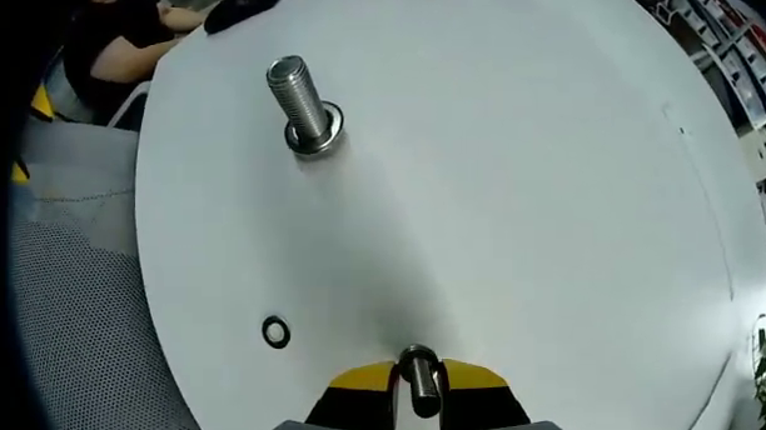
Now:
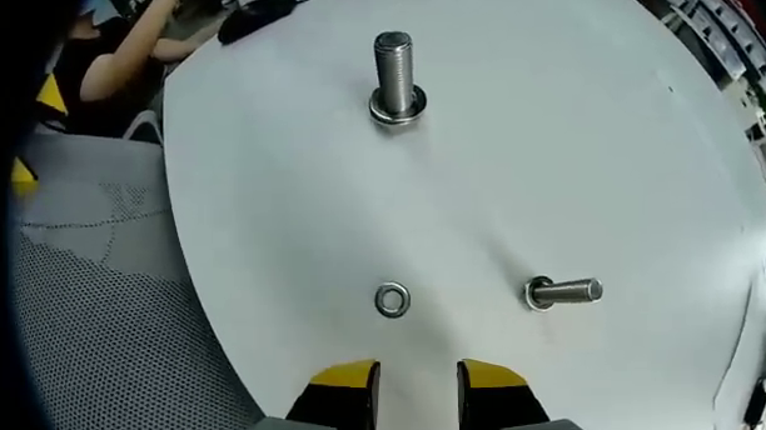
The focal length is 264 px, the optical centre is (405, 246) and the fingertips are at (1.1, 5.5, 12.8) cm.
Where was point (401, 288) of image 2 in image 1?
[283, 320]
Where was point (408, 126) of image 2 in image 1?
[324, 155]
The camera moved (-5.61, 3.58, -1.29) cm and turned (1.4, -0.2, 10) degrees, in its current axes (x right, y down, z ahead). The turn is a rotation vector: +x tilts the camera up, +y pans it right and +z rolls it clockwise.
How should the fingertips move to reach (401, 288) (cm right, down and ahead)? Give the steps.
Match in image 1: (283, 320)
Lens distortion: too large to triangulate
Depth ≈ 14.4 cm
Right of the camera = (x − centre x) × depth / focal length = (401 − 405) × 14.4 / 264 = -0.2 cm
Down from the camera = (y − centre y) × depth / focal length = (288 − 246) × 14.4 / 264 = 2.3 cm
From the fingertips = (right, down, depth) − fingertips = (-0.2, 2.3, 14.4) − (1.1, 5.5, 12.8) = (-1.3, -3.2, 1.6) cm
Between the fingers? no
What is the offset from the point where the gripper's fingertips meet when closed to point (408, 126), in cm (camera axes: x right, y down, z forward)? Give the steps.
Match in image 1: (324, 155)
Lens distortion: small
With the camera's turn undone = (324, 155) rotated by (-1.4, 0.2, -10) degrees = (312, 177)
Parallax in x = 312 − 408 = -96 px
Pixels from centre = 312 − 405 = -93 px
Depth = (focal length × move right − pixels from centre × move ahead) / parallax = (264 × (-5.61) − (-93) × (-1.29)) / (-96) = (-1481.04 − 119.97) / (-96) = -1601.01 / (-96) = 16.7 cm
Right of the camera ≈ 0.2 cm
Down from the camera ≈ -8.2 cm
From the fingertips = (right, down, depth) − fingertips = (0.2, -8.2, 16.7) − (1.1, 5.5, 12.8) = (-0.9, -13.7, 3.9) cm
Between the fingers? no
